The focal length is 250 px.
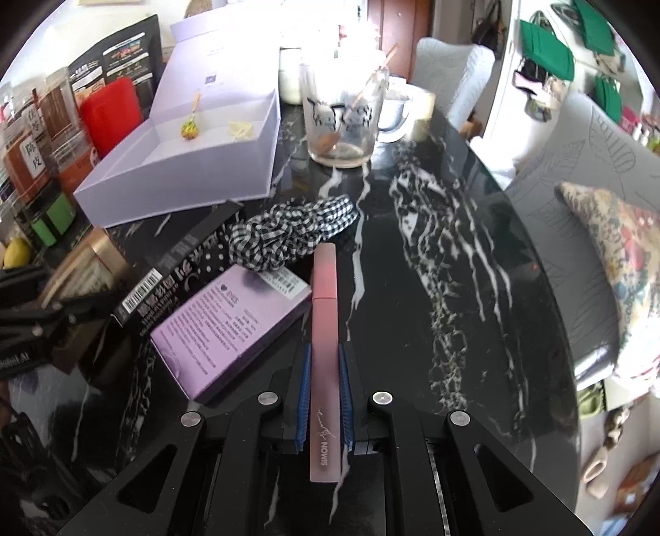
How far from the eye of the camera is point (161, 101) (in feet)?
0.91

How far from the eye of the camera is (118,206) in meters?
0.19

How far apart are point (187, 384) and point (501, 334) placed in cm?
19.1

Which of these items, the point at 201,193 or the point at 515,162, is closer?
the point at 201,193

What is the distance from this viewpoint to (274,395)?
0.247 ft

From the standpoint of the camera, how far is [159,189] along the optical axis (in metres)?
0.19

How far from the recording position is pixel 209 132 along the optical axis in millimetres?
315

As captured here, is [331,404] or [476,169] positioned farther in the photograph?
[476,169]

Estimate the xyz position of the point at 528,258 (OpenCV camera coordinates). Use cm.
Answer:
(18.7, -2.1, 17.7)

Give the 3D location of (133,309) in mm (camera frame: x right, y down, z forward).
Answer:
(-114, 16, 119)

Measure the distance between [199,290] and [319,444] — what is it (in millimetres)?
118

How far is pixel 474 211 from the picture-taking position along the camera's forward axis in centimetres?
21.0

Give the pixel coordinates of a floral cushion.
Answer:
(618, 255)

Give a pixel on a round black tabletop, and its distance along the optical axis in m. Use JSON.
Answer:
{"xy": [453, 255], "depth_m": 0.176}

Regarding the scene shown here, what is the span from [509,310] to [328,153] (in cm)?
21.4

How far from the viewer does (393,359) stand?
0.13m

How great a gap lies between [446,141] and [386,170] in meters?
0.16

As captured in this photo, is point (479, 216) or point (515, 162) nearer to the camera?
point (479, 216)

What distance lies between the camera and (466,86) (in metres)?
0.36
